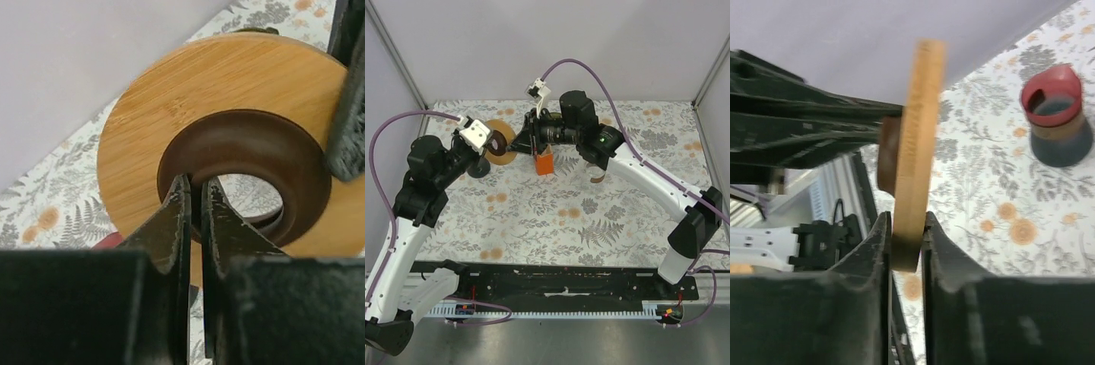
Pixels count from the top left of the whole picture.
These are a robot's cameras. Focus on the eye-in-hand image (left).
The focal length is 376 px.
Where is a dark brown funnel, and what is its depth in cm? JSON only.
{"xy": [226, 140], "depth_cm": 13.2}
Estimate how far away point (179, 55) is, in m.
0.130
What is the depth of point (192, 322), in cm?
8.5
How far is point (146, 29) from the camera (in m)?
0.664
